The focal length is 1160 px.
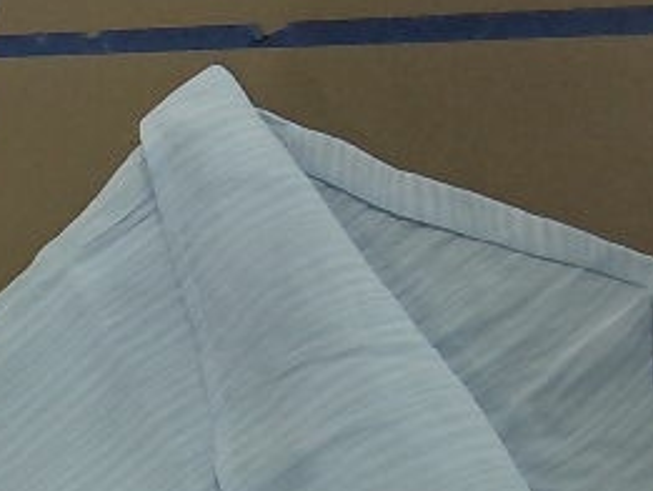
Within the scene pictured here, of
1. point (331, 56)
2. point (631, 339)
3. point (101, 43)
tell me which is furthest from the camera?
point (101, 43)

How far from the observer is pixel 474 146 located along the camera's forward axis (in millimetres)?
403

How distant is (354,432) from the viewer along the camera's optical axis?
1.268 ft

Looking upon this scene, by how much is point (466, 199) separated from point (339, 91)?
2.45 inches

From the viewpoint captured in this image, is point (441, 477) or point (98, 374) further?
point (98, 374)

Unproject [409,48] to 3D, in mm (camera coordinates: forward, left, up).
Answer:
(418, -28, 68)

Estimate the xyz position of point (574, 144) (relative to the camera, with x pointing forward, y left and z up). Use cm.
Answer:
(39.5, -7.9, 3.2)

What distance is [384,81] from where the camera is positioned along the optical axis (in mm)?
418

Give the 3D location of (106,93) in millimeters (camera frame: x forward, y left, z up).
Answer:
(449, 86, 59)

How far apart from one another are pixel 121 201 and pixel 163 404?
0.263 feet

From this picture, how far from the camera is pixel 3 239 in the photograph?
1.462 feet

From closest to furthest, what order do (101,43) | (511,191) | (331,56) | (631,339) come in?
(631,339)
(511,191)
(331,56)
(101,43)

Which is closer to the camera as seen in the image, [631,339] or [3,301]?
[631,339]

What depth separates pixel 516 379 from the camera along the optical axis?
1.239 ft

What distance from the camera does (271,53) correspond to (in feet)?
1.420

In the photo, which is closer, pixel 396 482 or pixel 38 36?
pixel 396 482

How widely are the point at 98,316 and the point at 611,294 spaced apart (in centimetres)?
18.0

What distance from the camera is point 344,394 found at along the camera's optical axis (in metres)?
0.390

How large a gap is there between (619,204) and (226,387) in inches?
5.59

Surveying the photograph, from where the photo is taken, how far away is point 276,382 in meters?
0.398

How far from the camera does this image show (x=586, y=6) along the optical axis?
40.7 cm

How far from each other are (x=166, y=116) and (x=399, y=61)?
8.6 centimetres
